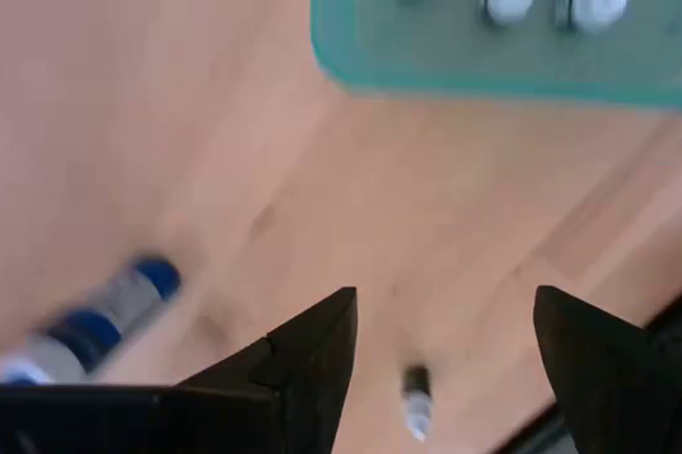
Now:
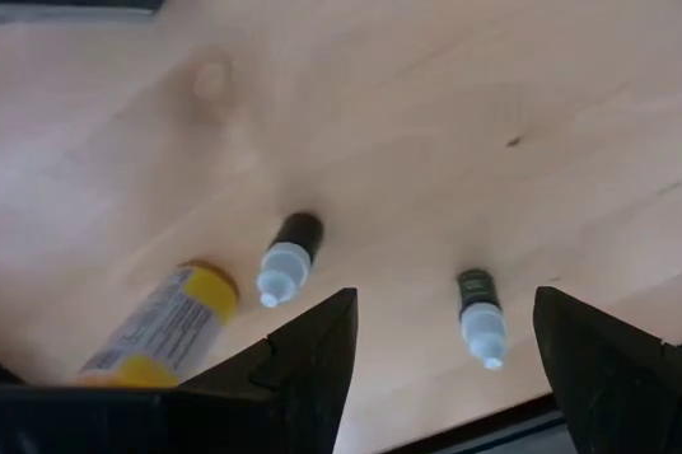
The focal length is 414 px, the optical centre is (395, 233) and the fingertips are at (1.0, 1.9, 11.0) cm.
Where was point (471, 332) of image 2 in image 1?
[407, 412]
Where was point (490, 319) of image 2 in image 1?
[417, 403]
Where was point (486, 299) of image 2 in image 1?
[418, 387]
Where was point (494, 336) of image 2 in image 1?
[420, 414]
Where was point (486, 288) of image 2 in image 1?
[419, 377]
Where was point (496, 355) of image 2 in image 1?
[422, 430]
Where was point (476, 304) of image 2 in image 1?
[411, 390]
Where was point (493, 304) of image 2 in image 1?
[420, 390]
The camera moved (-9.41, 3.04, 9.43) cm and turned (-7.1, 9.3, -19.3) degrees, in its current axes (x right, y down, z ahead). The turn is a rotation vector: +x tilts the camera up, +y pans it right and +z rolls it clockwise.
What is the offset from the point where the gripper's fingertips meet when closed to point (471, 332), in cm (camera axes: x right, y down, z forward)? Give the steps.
In image 1: (407, 412)
Lens distortion: small
With the camera's turn undone = (407, 412) rotated by (7.1, -9.3, 19.3) degrees = (291, 341)
Disparity in x = 291 − 471 = -180 px
Pixels from centre = 291 − 395 = -104 px
Depth = (focal length × move right − pixels from centre × move ahead) ÷ disparity = (414 × (-9.41) − (-104) × 9.43) ÷ (-180) = (-3895.74 − (-980.72)) ÷ (-180) = -2915.02 ÷ (-180) = 16.2 cm
Right of the camera = (x − centre x) × depth ÷ focal length = (471 − 395) × 16.2 ÷ 414 = 3.0 cm
Down from the camera = (y − centre y) × depth ÷ focal length = (332 − 233) × 16.2 ÷ 414 = 3.9 cm
From the fingertips = (right, down, depth) − fingertips = (3.0, 3.9, 16.2) − (1.0, 1.9, 11.0) = (2.0, 2.0, 5.2) cm
If I closed now, would that point be between the fingertips? no
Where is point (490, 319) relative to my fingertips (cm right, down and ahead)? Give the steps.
In image 1: (417, 403)
Lens distortion: small
With the camera's turn undone = (417, 403) rotated by (7.1, -9.3, 19.3) degrees = (304, 335)
Disparity in x = 304 − 490 = -186 px
Pixels from centre = 304 − 395 = -91 px
Depth = (focal length × move right − pixels from centre × move ahead) ÷ disparity = (414 × (-9.41) − (-91) × 9.43) ÷ (-186) = (-3895.74 − (-858.13)) ÷ (-186) = -3037.61 ÷ (-186) = 16.3 cm
Right of the camera = (x − centre x) × depth ÷ focal length = (490 − 395) × 16.3 ÷ 414 = 3.7 cm
Down from the camera = (y − centre y) × depth ÷ focal length = (319 − 233) × 16.3 ÷ 414 = 3.4 cm
From the fingertips = (right, down, depth) − fingertips = (3.7, 3.4, 16.3) − (1.0, 1.9, 11.0) = (2.7, 1.5, 5.3) cm
If I closed now, would that point be between the fingertips? no
